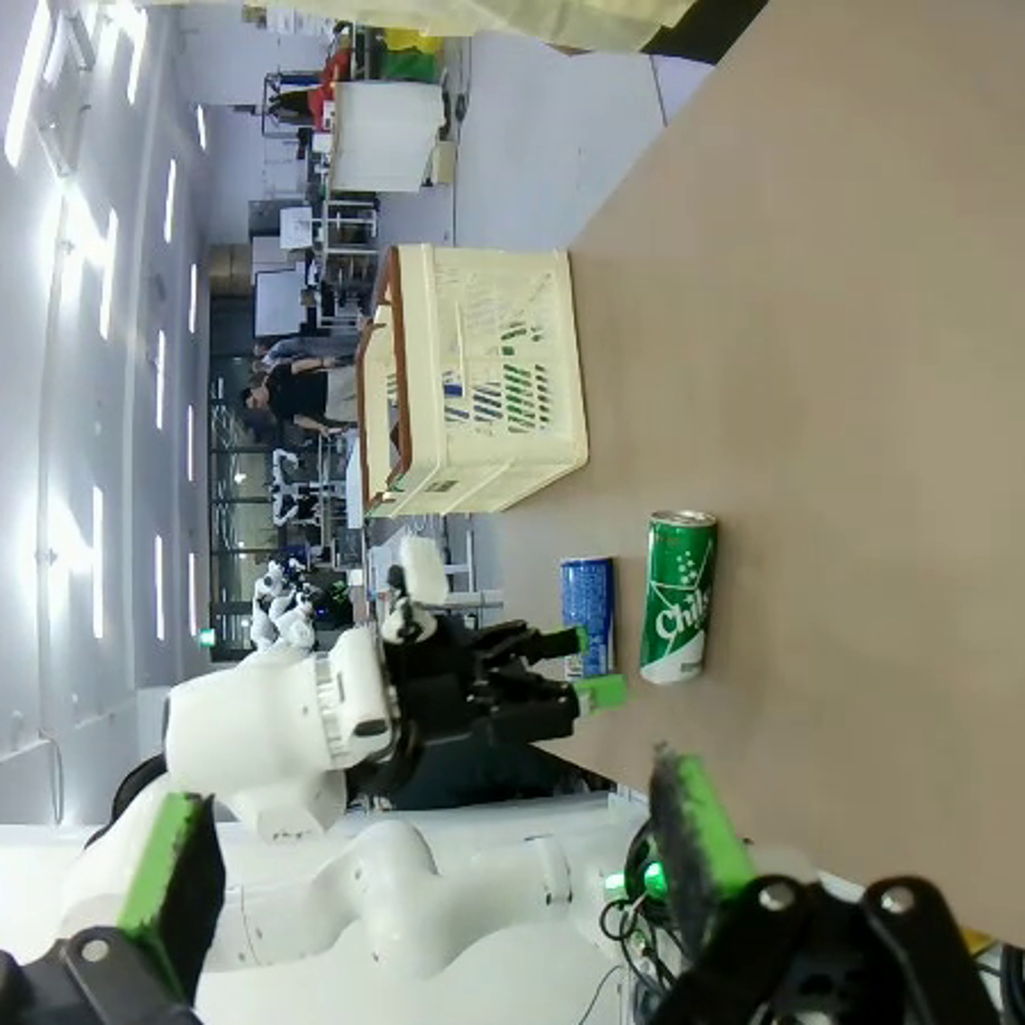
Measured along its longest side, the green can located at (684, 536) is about 13.7 centimetres.
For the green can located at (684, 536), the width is 4.9 centimetres.
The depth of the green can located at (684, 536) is 60.5 centimetres.
